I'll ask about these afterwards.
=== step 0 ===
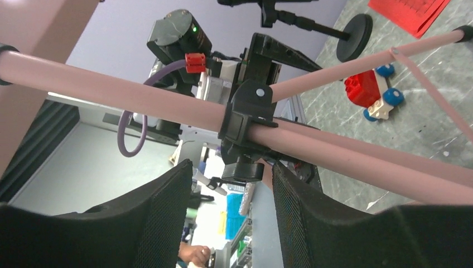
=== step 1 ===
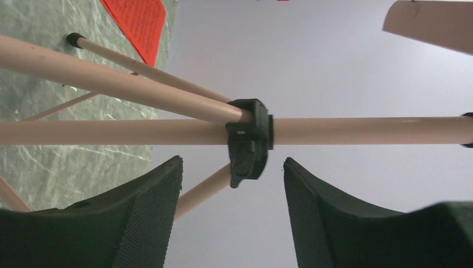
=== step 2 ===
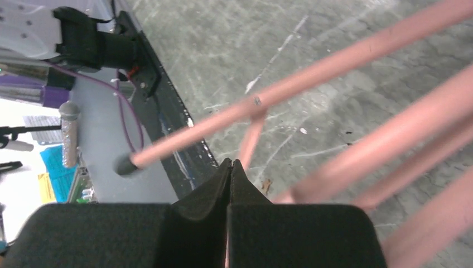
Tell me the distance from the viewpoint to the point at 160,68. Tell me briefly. About 0.42m.
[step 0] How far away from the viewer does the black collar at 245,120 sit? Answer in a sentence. The camera is 0.14m from the black collar at 245,120.
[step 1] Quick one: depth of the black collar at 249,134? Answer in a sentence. The depth is 0.15m.
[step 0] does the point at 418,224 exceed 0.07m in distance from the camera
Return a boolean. False
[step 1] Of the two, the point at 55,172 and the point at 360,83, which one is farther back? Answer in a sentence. The point at 360,83 is farther.
